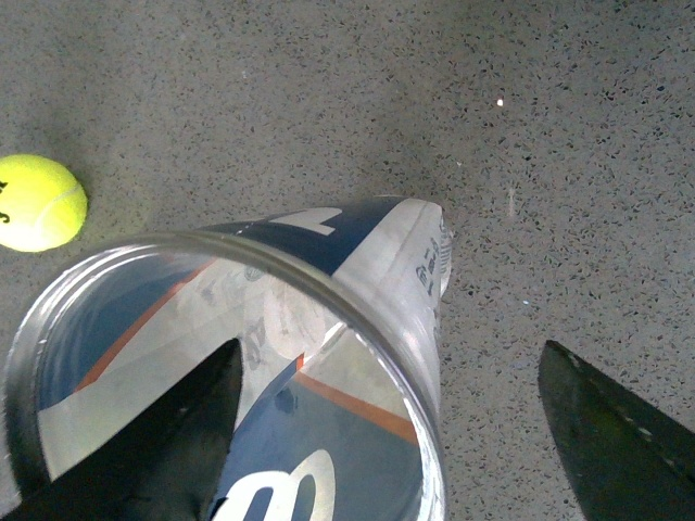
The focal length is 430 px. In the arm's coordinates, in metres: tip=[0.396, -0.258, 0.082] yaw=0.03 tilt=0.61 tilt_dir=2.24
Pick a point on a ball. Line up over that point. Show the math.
Ball: at (41, 195)
Spot straight below the gripper: (467, 291)
Gap right in the picture: about -0.274 m
Gap up in the picture: about 0.055 m
Picture right, in the arm's axes = (cos(yaw), sin(yaw)) = (cos(0.03), sin(0.03)) = (1.000, 0.030)
Picture up, in the arm's axes = (-sin(yaw), cos(yaw)) = (-0.030, 1.000)
Move = gap right * picture right + gap up * picture up = -0.274 * (1.000, 0.030) + 0.055 * (-0.030, 1.000) = (-0.276, 0.047) m
New position = tip + move = (0.396, -0.258) + (-0.276, 0.047) = (0.120, -0.211) m
Distance to move = sqrt((-0.276)^2 + 0.047^2) = 0.280 m
Lined up before moving (within 0.02 m)? 0.280 >= 0.02, so no
